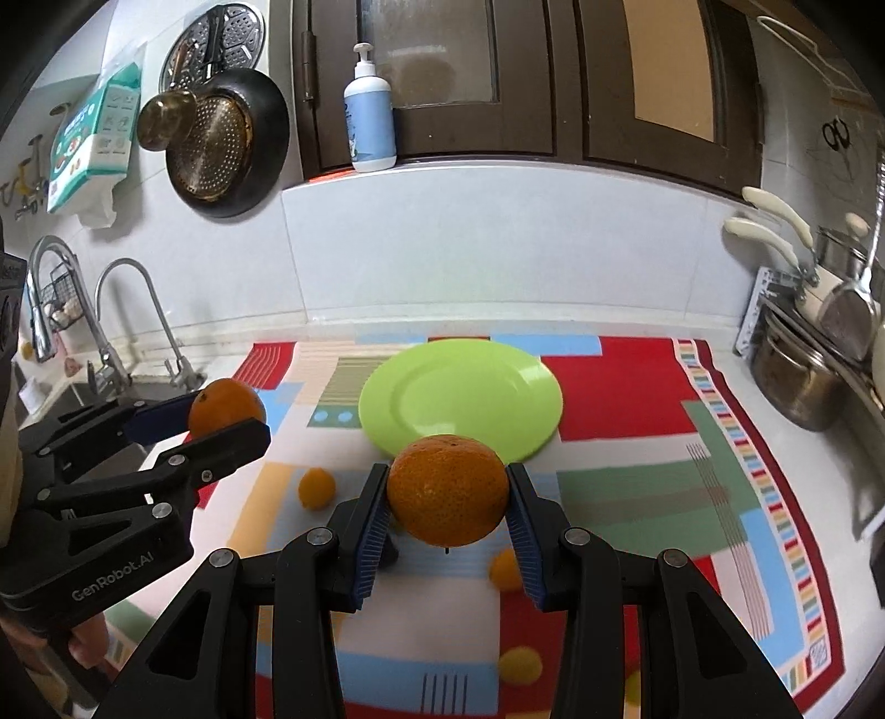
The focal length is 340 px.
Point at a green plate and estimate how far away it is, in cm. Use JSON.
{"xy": [484, 390], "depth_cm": 39.0}
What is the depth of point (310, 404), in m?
0.396
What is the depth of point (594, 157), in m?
0.373
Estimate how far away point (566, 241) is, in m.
0.394
